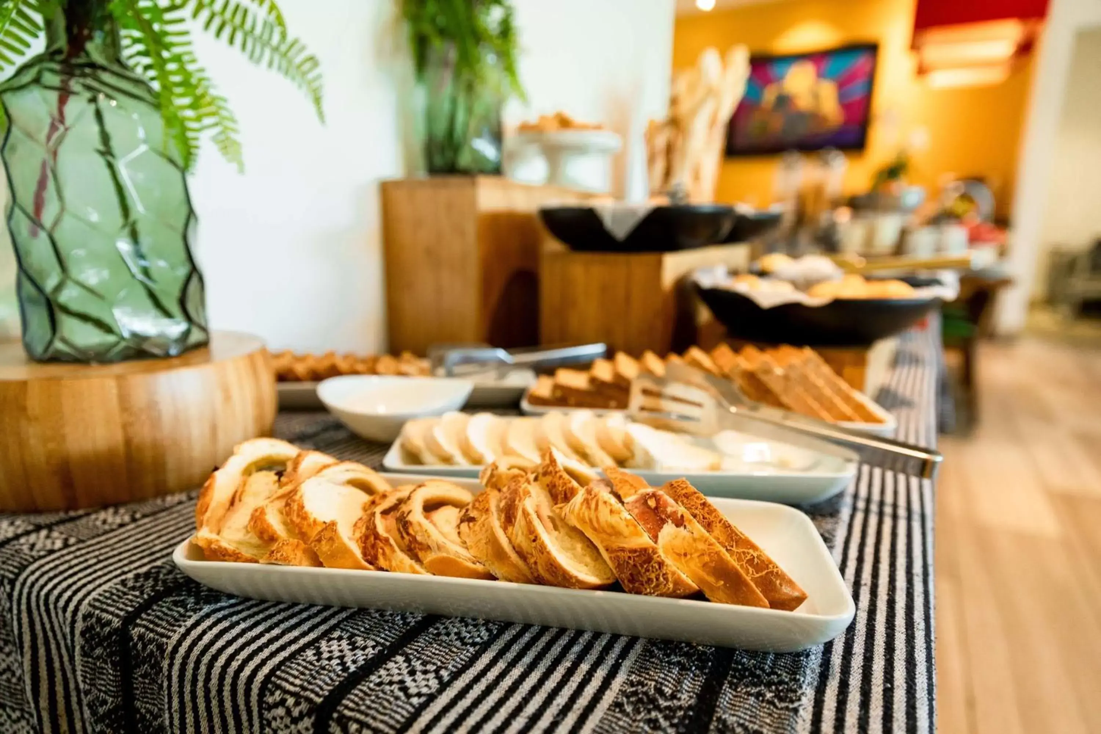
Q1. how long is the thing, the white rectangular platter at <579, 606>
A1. about 13.6 inches

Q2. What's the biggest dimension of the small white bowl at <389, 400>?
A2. about 5.3 inches

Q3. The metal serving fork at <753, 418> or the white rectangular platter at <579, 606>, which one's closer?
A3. the white rectangular platter

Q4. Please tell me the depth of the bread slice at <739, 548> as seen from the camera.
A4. about 15.1 inches

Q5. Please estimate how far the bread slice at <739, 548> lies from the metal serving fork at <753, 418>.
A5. about 7.7 inches

